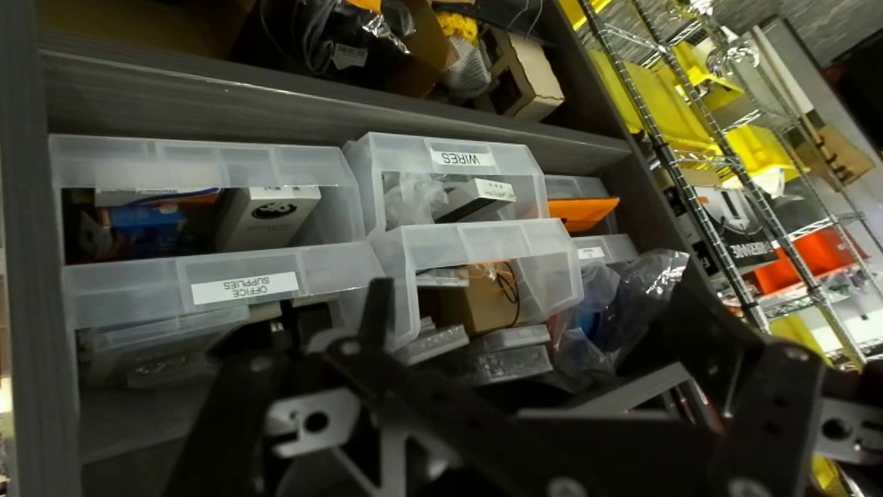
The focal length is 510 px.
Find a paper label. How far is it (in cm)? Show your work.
Position in the image: (250, 287)
Edge pixels: (192, 294), (297, 281)
Apparent span = sqrt((297 - 192)^2 + (294 - 281)^2) = 106 px
Real span ≈ 9.0 cm
Distance from the camera = focal length * real span / apparent span = 510 * 9.0 / 106 = 43.3 cm
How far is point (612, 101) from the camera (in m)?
1.017
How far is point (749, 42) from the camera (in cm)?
114.1
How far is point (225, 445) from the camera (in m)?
0.084
